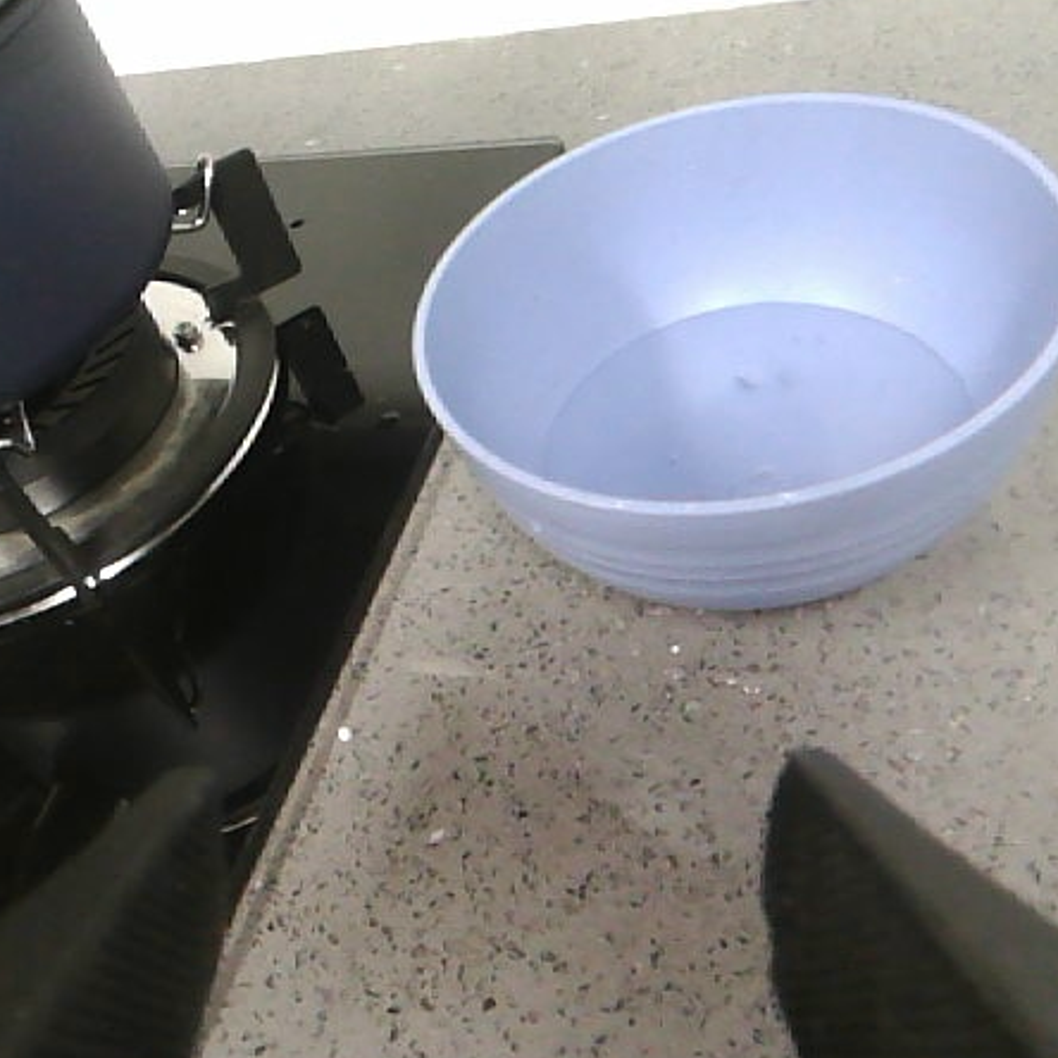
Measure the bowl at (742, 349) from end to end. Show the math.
True size: about 14.7 cm
Edges: (506, 509), (1036, 156)
Size in the image = sqrt((1036 - 506)^2 + (509 - 156)^2) = 637 px
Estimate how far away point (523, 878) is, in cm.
25.6
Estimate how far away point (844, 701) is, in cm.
26.5
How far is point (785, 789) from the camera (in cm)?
10.8
